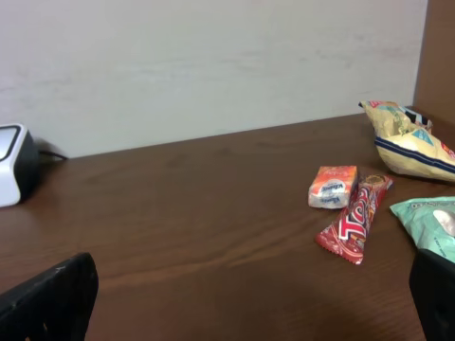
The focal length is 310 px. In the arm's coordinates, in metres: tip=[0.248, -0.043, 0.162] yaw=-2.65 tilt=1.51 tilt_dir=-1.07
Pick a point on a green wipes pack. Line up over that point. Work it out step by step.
Green wipes pack: pixel (446, 230)
Spot straight below the gripper: below the picture
Error right in the picture ≈ 0.183 m
Error up in the picture ≈ 0.174 m
Picture right, in the arm's axes = (cos(yaw), sin(yaw)) = (cos(-2.65), sin(-2.65)) = (-0.882, -0.472)
Picture up, in the arm's axes = (-sin(yaw), cos(yaw)) = (0.472, -0.882)
Move = error right * picture right + error up * picture up = 0.183 * (-0.882, -0.472) + 0.174 * (0.472, -0.882) = (-0.079, -0.240) m
New position = tip + move = (0.248, -0.043) + (-0.079, -0.240) = (0.169, -0.283) m
Length of the move = sqrt((-0.079)^2 + (-0.240)^2) = 0.253 m
Lined up before the move (within 0.02 m)? 0.253 >= 0.02, so no
